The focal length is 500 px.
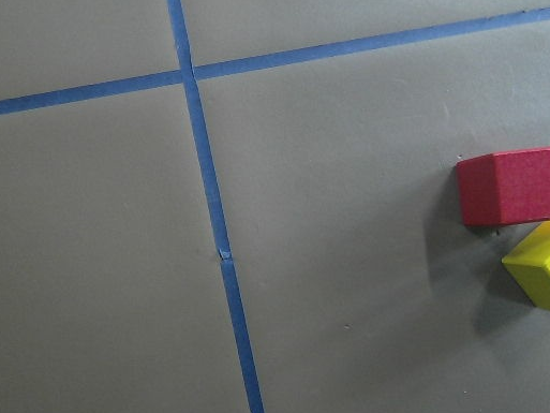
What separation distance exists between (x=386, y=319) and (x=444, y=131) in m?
0.15

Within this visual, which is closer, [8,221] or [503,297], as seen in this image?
[8,221]

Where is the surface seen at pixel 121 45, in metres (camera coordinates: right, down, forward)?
(-0.109, -0.114, 0.354)

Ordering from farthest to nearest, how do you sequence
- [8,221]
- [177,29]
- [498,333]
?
[498,333]
[177,29]
[8,221]

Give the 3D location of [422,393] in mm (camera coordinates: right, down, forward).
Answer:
(110, 139, 373)

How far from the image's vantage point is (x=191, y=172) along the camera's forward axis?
0.36 m

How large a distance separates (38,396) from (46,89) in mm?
213

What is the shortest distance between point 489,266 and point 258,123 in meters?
0.20

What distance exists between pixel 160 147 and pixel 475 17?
26.0 centimetres

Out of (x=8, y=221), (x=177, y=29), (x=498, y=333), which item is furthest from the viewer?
(x=498, y=333)

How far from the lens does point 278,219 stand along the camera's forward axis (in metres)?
0.36

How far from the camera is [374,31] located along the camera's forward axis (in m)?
0.38

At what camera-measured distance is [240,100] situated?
365 millimetres

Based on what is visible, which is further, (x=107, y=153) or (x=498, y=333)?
(x=498, y=333)

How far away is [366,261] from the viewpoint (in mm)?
372

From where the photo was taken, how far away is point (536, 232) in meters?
0.39

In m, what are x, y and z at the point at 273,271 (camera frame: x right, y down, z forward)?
(-0.001, 0.048, 0.362)

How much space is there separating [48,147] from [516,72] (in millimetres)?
354

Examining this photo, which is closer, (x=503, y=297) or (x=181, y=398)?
(x=181, y=398)

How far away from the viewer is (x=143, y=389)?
343mm

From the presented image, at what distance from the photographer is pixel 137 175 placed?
35.1cm

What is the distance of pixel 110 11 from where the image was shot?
0.35 metres
